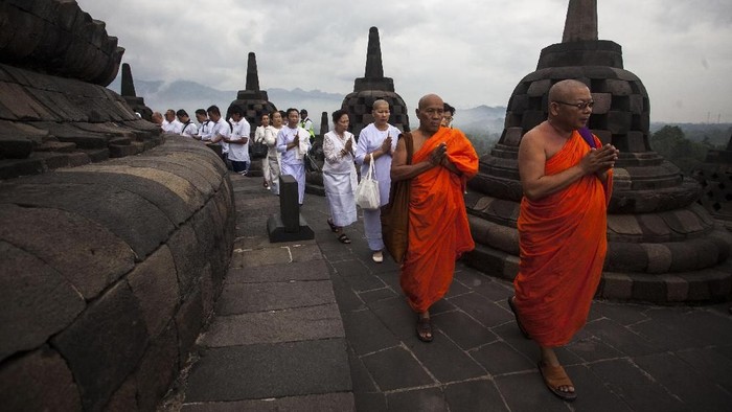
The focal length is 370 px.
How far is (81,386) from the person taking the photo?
1.26 metres

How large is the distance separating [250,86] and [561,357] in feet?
47.8

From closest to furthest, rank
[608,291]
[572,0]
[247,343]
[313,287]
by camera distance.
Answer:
[247,343] → [313,287] → [608,291] → [572,0]

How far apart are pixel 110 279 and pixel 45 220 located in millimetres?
346

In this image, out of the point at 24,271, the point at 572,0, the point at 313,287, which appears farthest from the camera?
the point at 572,0

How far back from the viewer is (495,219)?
15.5 ft

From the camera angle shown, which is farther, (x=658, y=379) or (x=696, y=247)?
(x=696, y=247)

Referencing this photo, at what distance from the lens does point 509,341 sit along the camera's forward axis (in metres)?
3.06

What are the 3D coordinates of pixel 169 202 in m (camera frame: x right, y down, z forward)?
(-1.21, -0.02, 2.31)

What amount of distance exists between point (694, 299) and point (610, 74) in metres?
2.64

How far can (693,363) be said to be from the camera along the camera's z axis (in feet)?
9.34

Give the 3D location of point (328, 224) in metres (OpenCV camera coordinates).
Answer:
(-0.63, 0.31, 6.28)

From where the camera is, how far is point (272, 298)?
3.04 m

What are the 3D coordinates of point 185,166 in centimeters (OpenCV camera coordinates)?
(-162, -35, 334)

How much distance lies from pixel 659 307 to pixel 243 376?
13.2 feet

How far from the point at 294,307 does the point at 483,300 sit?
197cm

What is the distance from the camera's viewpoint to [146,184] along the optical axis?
2.30 metres

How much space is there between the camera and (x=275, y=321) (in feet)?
8.81

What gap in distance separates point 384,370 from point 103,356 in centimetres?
182

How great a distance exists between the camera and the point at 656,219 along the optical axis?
13.9 ft

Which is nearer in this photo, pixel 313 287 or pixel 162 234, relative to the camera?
pixel 162 234

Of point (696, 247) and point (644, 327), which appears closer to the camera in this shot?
point (644, 327)

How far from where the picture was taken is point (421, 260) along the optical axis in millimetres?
3156
